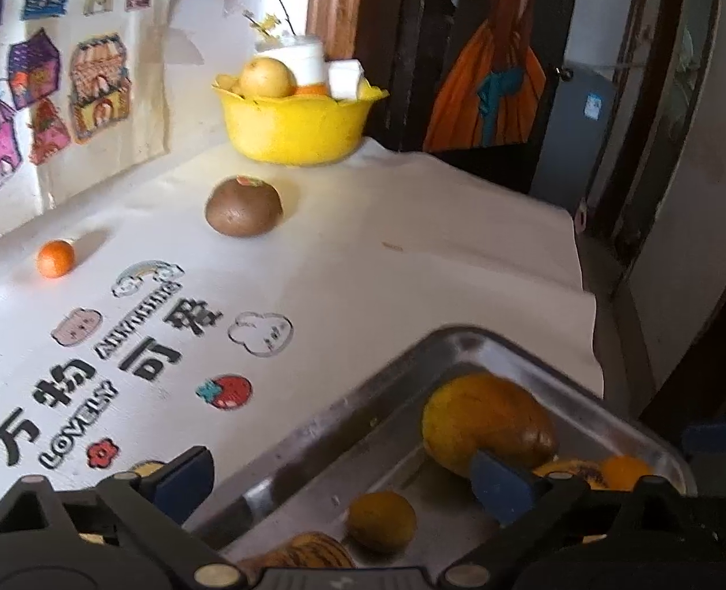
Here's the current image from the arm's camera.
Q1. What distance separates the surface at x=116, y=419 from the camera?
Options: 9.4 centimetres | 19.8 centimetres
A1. 19.8 centimetres

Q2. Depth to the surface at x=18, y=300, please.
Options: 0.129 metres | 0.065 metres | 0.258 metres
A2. 0.258 metres

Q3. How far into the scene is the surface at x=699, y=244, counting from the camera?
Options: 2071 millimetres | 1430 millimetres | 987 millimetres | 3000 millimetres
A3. 987 millimetres

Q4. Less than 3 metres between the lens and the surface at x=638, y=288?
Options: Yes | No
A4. Yes

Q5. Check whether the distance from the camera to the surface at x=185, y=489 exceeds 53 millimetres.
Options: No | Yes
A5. Yes

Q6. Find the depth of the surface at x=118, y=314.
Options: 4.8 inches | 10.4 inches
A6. 10.4 inches

